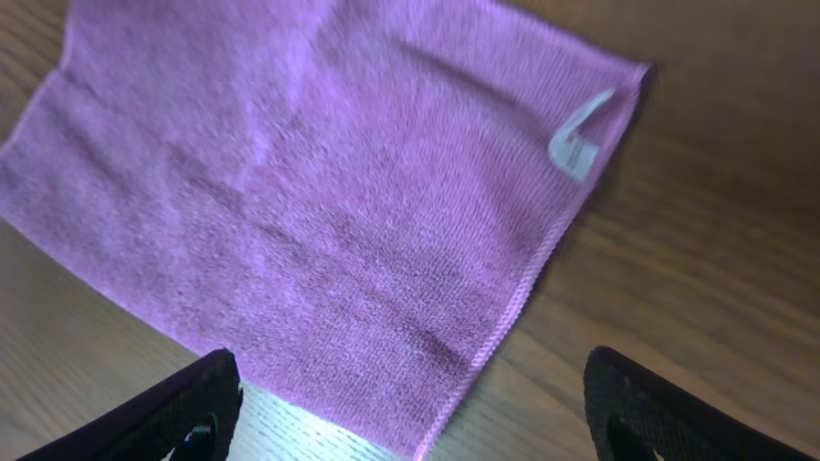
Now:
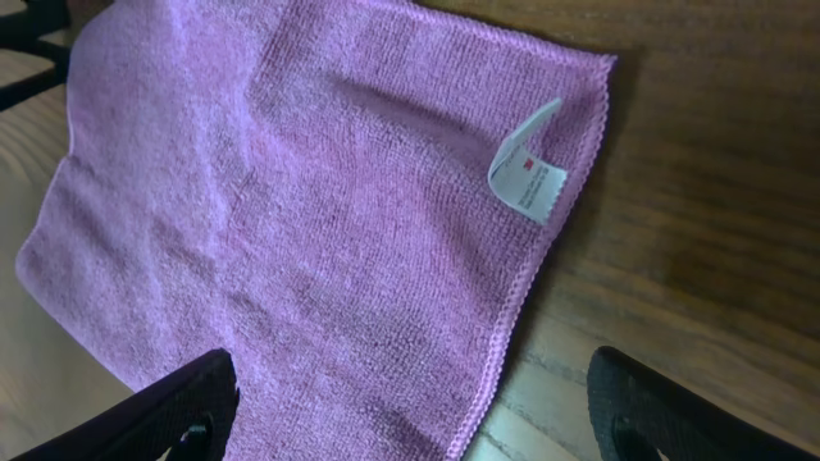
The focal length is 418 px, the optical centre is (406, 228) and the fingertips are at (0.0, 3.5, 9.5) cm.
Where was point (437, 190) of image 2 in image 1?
[498, 148]
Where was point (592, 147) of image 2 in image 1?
[617, 133]
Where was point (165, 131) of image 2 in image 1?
[197, 63]
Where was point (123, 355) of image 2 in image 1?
[127, 279]
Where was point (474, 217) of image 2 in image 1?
[529, 173]
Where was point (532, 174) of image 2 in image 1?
[573, 146]
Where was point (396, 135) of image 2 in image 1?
[465, 99]
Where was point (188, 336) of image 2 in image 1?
[209, 263]
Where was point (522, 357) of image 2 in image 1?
[541, 290]
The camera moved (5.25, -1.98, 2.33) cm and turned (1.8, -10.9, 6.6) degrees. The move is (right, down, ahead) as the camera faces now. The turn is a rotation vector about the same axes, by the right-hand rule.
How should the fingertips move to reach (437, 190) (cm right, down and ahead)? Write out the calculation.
In image 1: (498, 148)
Lens distortion: small
With the camera's turn undone = (498, 148) rotated by (-1.8, 10.9, -6.6) degrees = (575, 142)
Shift in x = 575 - 437 = 138 px
Pixels from centre = 575 - 406 = 169 px
Depth = (focal length * move right - pixels from centre * move ahead) / shift = (418 * 5.25 - 169 * 2.33) / 138 = (2194.5 - 393.77) / 138 = 1800.73 / 138 = 13.0 cm
Right of the camera = (x - centre x) * depth / focal length = (437 - 406) * 13.0 / 418 = 1.0 cm
Down from the camera = (y - centre y) * depth / focal length = (190 - 228) * 13.0 / 418 = -1.2 cm
From the fingertips = (right, down, depth) - fingertips = (1.0, -1.2, 13.0) - (0.0, 3.5, 9.5) = (1.0, -4.7, 3.5) cm
Between the fingers? no
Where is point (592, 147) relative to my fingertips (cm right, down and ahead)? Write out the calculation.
In image 1: (617, 133)
Lens distortion: small
With the camera's turn undone = (617, 133) rotated by (-1.8, 10.9, -6.6) degrees = (712, 105)
Shift in x = 712 - 592 = 120 px
Pixels from centre = 712 - 406 = 306 px
Depth = (focal length * move right - pixels from centre * move ahead) / shift = (418 * 5.25 - 306 * 2.33) / 120 = (2194.5 - 712.98) / 120 = 1481.52 / 120 = 12.3 cm
Right of the camera = (x - centre x) * depth / focal length = (592 - 406) * 12.3 / 418 = 5.5 cm
Down from the camera = (y - centre y) * depth / focal length = (147 - 228) * 12.3 / 418 = -2.4 cm
From the fingertips = (right, down, depth) - fingertips = (5.5, -2.4, 12.3) - (0.0, 3.5, 9.5) = (5.5, -5.9, 2.8) cm
Between the fingers? no
